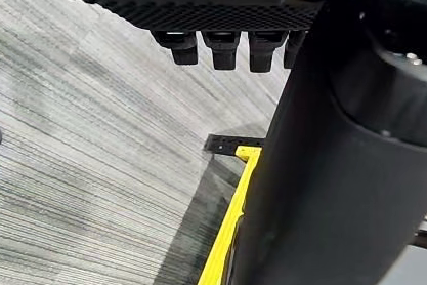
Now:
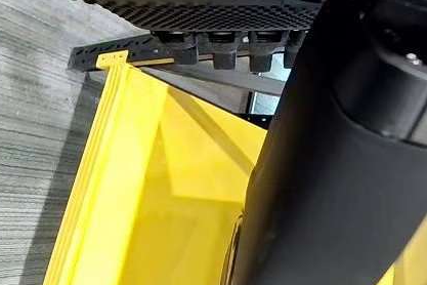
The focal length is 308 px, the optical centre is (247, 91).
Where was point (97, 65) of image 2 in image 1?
[237, 153]
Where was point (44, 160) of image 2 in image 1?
[173, 219]
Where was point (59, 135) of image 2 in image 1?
[187, 201]
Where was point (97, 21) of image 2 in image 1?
[227, 115]
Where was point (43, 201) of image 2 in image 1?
[165, 254]
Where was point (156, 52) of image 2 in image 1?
hidden
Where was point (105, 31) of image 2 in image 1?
[230, 123]
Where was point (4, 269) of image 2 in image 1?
out of view
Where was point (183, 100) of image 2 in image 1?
hidden
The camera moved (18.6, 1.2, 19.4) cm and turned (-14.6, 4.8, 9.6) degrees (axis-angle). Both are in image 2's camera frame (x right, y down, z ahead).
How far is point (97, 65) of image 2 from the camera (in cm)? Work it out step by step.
Same point in image 1: (237, 153)
Lens distortion: small
With the camera's turn undone = (237, 153) rotated by (14.6, -4.8, -9.6) degrees = (215, 77)
Parallax in x = 215 - 97 = 118 px
Pixels from centre = 215 - 247 = -32 px
Depth = (focal length × move right - pixels from centre × move ahead) / parallax = (308 × 18.6 - (-32) × 19.4) / 118 = (5728.8 - (-620.8)) / 118 = 6349.6 / 118 = 53.8 cm
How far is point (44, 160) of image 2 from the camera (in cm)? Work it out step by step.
Same point in image 1: (173, 219)
Lens distortion: small
With the camera's turn undone = (173, 219) rotated by (14.6, -4.8, -9.6) degrees = (167, 148)
Parallax in x = 167 - 44 = 123 px
Pixels from centre = 167 - 247 = -80 px
Depth = (focal length × move right - pixels from centre × move ahead) / parallax = (308 × 18.6 - (-80) × 19.4) / 123 = (5728.8 - (-1552)) / 123 = 7280.8 / 123 = 59.2 cm
